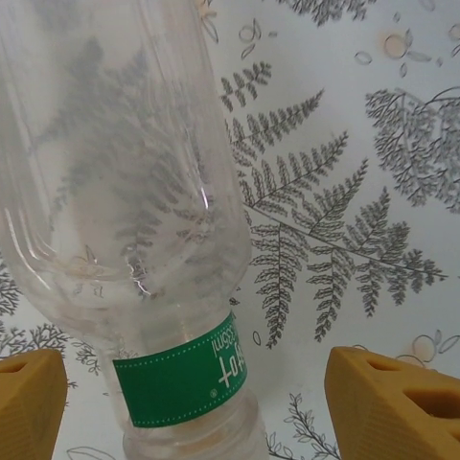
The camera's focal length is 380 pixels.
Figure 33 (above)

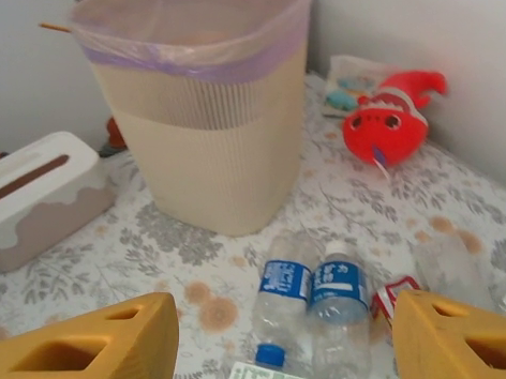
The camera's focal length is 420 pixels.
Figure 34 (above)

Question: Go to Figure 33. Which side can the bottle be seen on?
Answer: left

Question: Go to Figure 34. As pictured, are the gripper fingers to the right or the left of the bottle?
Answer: left

